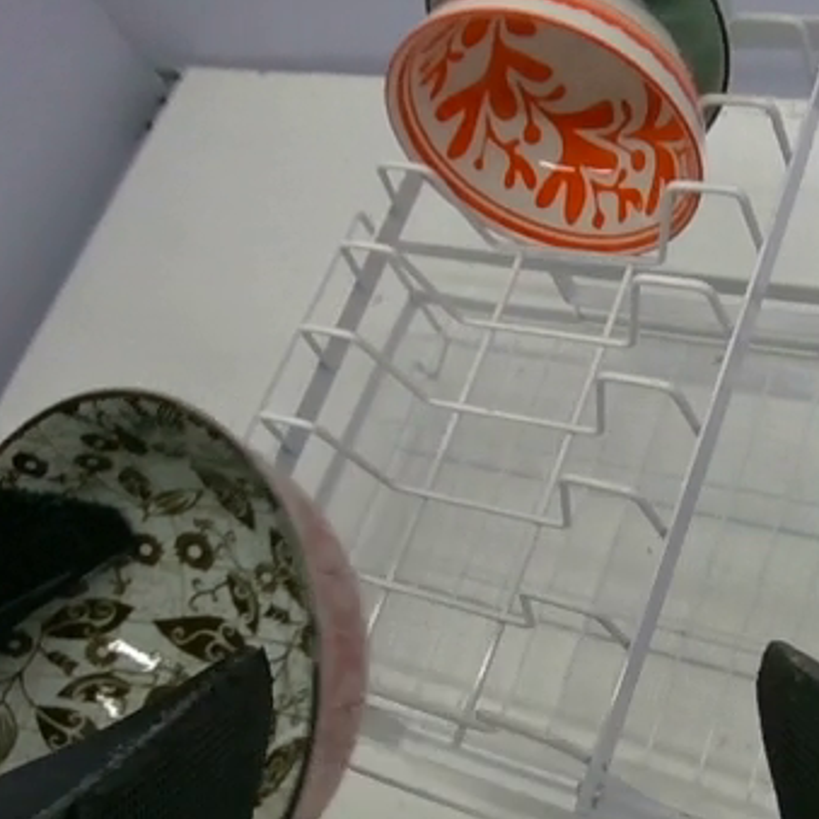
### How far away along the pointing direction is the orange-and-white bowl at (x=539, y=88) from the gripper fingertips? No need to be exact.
about 27 cm

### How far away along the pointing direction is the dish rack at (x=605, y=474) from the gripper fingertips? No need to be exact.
about 32 cm

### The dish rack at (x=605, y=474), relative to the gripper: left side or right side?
right

